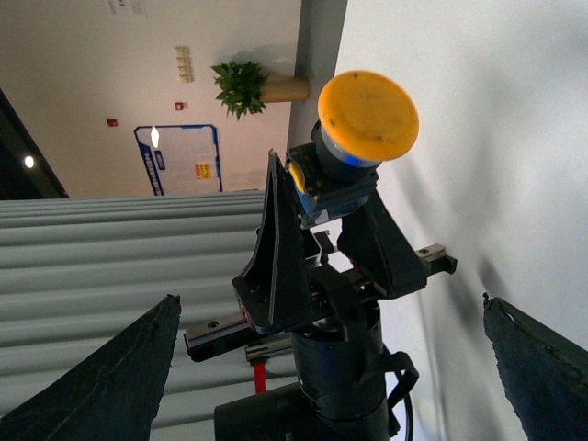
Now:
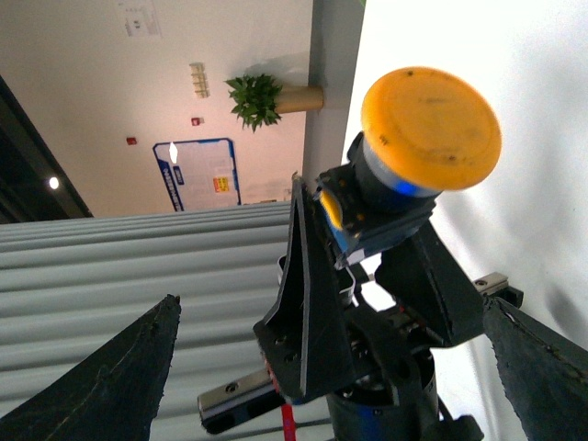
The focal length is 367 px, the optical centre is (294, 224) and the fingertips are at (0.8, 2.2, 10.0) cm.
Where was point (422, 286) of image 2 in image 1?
[371, 247]
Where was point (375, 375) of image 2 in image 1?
[330, 318]
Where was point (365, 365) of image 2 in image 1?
[322, 309]
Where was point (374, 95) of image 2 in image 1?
[328, 90]
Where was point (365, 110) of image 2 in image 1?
[320, 101]
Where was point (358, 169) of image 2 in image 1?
[318, 146]
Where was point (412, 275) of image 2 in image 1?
[364, 239]
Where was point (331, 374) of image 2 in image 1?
[293, 310]
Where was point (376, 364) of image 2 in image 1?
[331, 309]
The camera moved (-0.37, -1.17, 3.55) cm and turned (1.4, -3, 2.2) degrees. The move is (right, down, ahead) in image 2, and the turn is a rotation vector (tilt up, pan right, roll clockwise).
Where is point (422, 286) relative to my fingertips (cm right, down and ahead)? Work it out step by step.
In image 1: (371, 247)
Lens distortion: small
Corrected for the turn = (371, 247) rotated by (-1.4, 3, -2.2) degrees = (392, 253)
Shift in y = 253 - 286 = -33 px
Pixels from centre = 253 - 224 = 29 px
Depth = (focal length × move down - pixels from centre × move ahead) / shift = (367 × (-1.17) - 29 × 3.55) / (-33) = (-429.39 - 102.95) / (-33) = -532.34 / (-33) = 16.1 cm
Right of the camera = (x - centre x) × depth / focal length = (422 - 294) × 16.1 / 367 = 5.6 cm
Down from the camera = (y - centre y) × depth / focal length = (286 - 224) × 16.1 / 367 = 2.7 cm
Offset = (right, down, depth) - fingertips = (5.6, 2.7, 16.1) - (0.8, 2.2, 10.0) = (4.8, 0.5, 6.1) cm
If I closed now, would that point be between the fingertips? no
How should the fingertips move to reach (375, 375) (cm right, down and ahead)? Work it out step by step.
In image 1: (330, 318)
Lens distortion: small
Corrected for the turn = (330, 318) rotated by (-1.4, 3, -2.2) degrees = (354, 326)
Shift in y = 326 - 375 = -49 px
Pixels from centre = 326 - 224 = 102 px
Depth = (focal length × move down - pixels from centre × move ahead) / shift = (367 × (-1.17) - 102 × 3.55) / (-49) = (-429.39 - 362.1) / (-49) = -791.49 / (-49) = 16.2 cm
Right of the camera = (x - centre x) × depth / focal length = (375 - 294) × 16.2 / 367 = 3.6 cm
Down from the camera = (y - centre y) × depth / focal length = (375 - 224) × 16.2 / 367 = 6.7 cm
Offset = (right, down, depth) - fingertips = (3.6, 6.7, 16.2) - (0.8, 2.2, 10.0) = (2.8, 4.5, 6.2) cm
If I closed now, would that point be between the fingertips? no
